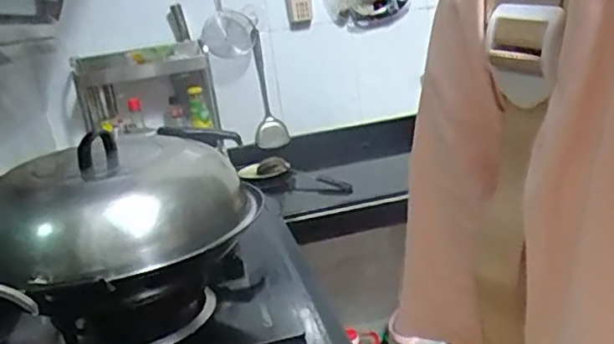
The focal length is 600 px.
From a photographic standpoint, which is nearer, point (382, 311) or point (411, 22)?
point (411, 22)

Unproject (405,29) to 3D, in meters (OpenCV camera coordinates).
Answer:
(0.288, -0.418, 1.771)

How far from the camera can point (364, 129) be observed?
69.92 inches

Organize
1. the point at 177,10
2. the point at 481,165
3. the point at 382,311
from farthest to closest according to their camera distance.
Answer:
the point at 382,311 → the point at 177,10 → the point at 481,165

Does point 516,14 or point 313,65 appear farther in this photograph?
point 313,65

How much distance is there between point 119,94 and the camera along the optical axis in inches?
59.88

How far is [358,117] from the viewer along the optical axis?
177.5 cm

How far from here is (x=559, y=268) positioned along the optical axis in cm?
23.4

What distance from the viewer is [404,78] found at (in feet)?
5.926

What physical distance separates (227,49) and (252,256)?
54.2cm

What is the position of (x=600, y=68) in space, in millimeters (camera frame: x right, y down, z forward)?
(101, -36, 207)

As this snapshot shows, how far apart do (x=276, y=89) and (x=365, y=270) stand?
2.286 ft

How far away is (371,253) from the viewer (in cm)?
201.7

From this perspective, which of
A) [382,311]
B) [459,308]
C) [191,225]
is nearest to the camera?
[459,308]

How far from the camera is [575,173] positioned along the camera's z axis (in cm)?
21.9

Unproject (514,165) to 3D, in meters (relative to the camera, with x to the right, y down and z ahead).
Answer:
(0.093, -0.003, 0.271)

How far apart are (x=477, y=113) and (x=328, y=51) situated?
4.797 feet

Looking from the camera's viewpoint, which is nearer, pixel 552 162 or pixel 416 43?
pixel 552 162

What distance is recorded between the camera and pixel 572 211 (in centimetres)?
22.2

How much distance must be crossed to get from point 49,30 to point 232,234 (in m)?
0.725

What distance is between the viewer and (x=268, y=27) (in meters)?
1.630

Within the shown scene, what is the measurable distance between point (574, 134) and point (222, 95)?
1.386m

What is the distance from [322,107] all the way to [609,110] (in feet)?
5.051
